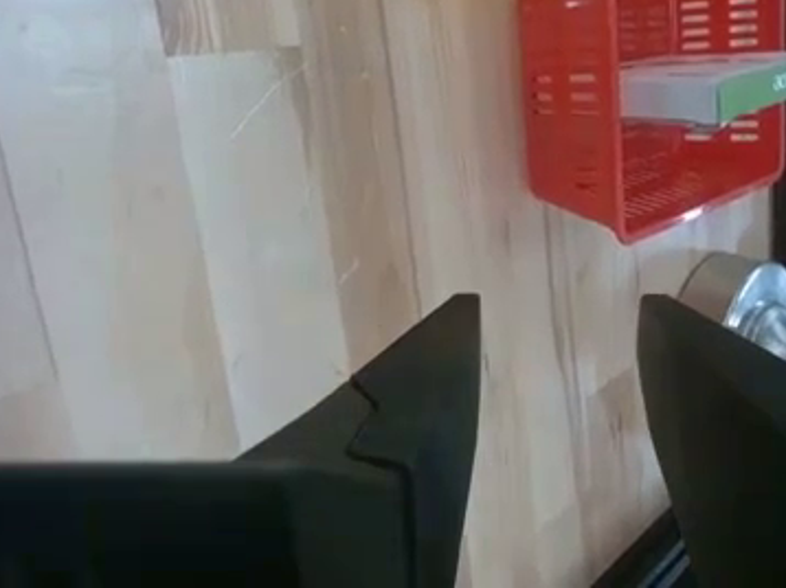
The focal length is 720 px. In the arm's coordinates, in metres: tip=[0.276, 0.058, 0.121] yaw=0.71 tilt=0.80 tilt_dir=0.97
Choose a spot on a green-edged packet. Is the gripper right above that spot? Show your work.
Green-edged packet: at (730, 93)
Where the gripper would land: (188, 201)
Error right in the image ≈ 0.163 m
Error up in the image ≈ 0.030 m
Image right, in the arm's axes = (cos(yaw), sin(yaw)) = (cos(0.71), sin(0.71)) = (0.758, 0.652)
Image up, in the arm's axes = (-sin(yaw), cos(yaw)) = (-0.652, 0.758)
Move = error right * image right + error up * image up = 0.163 * (0.758, 0.652) + 0.030 * (-0.652, 0.758) = (0.104, 0.129) m
Goal = tip + move = (0.276, 0.058) + (0.104, 0.129) = (0.380, 0.187) m
Distance to move = sqrt(0.104^2 + 0.129^2) = 0.166 m
Lined up (within 0.02 m)? 0.166 >= 0.02, so no
